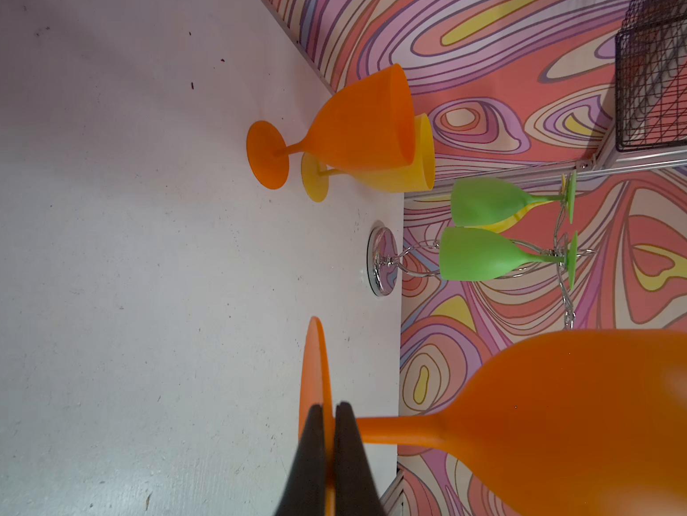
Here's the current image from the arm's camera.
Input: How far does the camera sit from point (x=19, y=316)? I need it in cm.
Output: Around 16.1 cm
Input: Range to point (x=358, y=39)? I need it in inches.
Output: Around 17.8 in
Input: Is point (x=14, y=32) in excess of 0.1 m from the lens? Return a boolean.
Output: True
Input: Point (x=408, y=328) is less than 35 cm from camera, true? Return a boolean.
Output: False
